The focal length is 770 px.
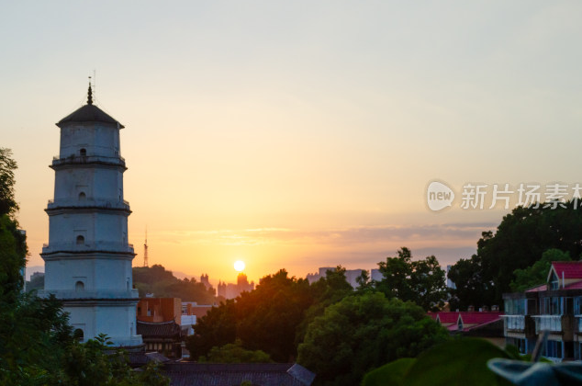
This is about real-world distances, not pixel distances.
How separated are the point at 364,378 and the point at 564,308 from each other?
81.9 ft

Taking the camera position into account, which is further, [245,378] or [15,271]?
[245,378]

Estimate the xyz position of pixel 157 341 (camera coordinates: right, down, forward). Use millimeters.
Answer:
(-9707, 10777, 55933)

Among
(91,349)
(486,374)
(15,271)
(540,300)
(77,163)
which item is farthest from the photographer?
(77,163)

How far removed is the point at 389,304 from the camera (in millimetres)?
32055

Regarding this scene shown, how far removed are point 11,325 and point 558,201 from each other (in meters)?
39.0

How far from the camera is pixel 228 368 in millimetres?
30609

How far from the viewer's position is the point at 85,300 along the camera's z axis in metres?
35.3

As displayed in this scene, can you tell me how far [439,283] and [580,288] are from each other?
63.8 feet

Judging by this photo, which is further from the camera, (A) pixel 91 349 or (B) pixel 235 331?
(B) pixel 235 331

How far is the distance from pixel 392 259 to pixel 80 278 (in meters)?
16.5

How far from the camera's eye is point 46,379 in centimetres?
1070

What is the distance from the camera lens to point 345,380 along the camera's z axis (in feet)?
99.0

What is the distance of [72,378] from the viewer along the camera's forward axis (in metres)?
13.5

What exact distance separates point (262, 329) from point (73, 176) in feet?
48.1

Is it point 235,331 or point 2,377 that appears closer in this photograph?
point 2,377

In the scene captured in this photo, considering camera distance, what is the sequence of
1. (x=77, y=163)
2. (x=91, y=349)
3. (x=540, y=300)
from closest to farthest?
(x=91, y=349)
(x=540, y=300)
(x=77, y=163)

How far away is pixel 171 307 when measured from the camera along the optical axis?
69.2 m

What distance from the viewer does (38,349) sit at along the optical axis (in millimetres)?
14423

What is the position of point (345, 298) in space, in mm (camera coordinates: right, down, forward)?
(2405, 4638, 34247)

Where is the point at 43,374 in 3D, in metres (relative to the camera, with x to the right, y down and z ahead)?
(-3.38, 2.48, 10.45)

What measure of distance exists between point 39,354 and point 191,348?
33.4m

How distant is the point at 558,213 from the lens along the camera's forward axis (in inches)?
1880
